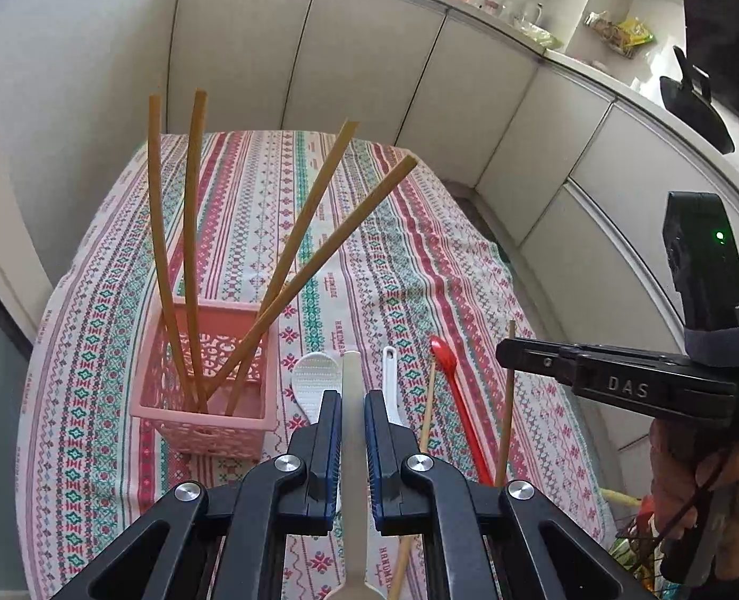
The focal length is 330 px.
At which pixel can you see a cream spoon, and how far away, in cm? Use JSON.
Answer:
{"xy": [353, 474], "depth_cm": 10.1}

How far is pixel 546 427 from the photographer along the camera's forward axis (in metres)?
0.320

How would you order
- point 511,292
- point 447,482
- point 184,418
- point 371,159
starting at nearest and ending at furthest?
1. point 447,482
2. point 184,418
3. point 511,292
4. point 371,159

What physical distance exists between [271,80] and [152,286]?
86.2 cm

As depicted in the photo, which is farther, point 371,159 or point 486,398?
point 371,159

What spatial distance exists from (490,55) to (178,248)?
3.682 feet

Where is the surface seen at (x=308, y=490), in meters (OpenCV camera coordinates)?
(-0.015, 0.048, 0.071)

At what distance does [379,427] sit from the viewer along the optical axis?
96mm

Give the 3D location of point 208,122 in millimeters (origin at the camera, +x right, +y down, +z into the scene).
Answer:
(-518, -595, 867)

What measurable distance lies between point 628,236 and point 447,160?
744 millimetres

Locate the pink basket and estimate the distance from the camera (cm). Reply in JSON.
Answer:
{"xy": [209, 423], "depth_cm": 13.6}

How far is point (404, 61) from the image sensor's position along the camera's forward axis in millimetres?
836

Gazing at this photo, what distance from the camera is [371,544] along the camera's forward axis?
19.9 centimetres

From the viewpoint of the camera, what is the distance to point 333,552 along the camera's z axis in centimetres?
18.7

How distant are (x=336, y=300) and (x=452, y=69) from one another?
0.988 m

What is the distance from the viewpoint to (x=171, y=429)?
153 mm

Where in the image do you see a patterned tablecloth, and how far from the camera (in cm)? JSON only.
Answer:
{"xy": [257, 219], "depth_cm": 39.6}

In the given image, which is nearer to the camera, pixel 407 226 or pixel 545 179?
pixel 407 226

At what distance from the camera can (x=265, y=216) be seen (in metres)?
0.404

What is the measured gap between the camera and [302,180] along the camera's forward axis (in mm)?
483
